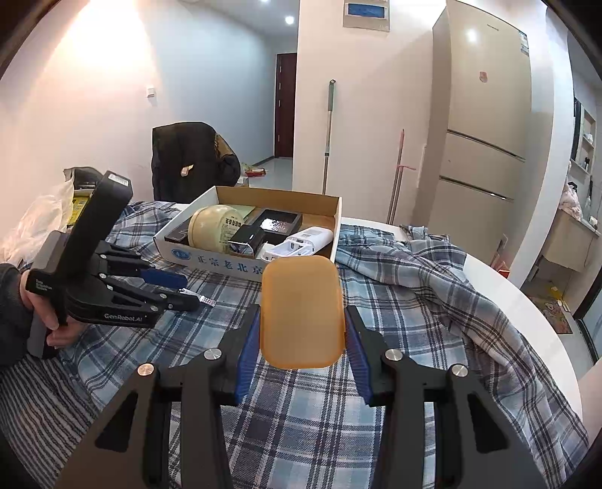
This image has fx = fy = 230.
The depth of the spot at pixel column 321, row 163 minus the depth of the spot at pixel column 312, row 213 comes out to 1.18 metres.
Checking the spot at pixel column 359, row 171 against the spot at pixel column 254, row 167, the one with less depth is the spot at pixel column 359, row 171.
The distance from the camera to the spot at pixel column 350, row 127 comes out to 1.39 metres.
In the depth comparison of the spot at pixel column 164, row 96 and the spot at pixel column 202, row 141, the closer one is the spot at pixel column 202, row 141.
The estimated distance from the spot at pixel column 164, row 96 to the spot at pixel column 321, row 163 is 1.61 metres.
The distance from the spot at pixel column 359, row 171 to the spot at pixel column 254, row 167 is 2.33 metres.
